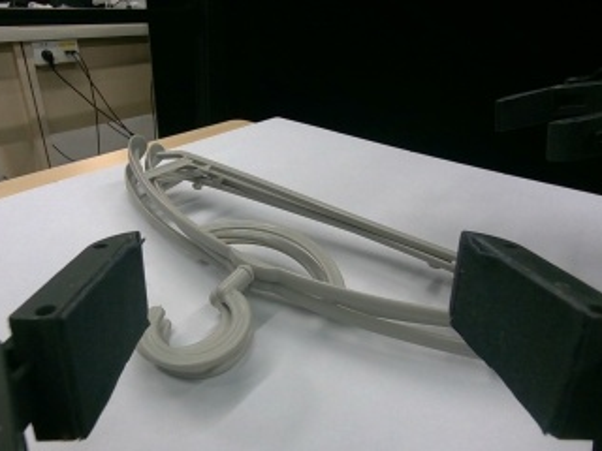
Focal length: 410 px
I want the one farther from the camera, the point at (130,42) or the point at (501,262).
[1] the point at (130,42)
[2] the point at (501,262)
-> 1
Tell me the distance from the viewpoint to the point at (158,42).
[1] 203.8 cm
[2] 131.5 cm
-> 2
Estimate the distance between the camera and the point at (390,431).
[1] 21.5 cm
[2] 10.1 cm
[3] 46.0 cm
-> 1
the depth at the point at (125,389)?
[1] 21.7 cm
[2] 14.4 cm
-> 1
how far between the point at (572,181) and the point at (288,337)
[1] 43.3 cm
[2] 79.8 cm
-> 2
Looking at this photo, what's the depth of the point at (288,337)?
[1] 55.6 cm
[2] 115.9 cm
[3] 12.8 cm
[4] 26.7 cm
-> 4
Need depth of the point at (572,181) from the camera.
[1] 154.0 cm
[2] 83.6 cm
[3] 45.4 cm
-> 2
